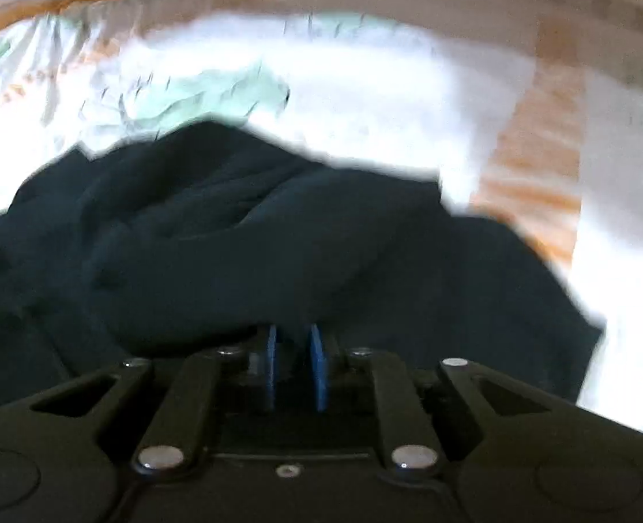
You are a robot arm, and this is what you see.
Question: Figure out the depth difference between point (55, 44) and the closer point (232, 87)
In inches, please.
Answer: 6.1 inches

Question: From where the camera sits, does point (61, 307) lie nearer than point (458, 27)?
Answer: yes

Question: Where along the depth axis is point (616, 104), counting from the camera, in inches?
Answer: 20.9 inches

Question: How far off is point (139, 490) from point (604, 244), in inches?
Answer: 13.7 inches

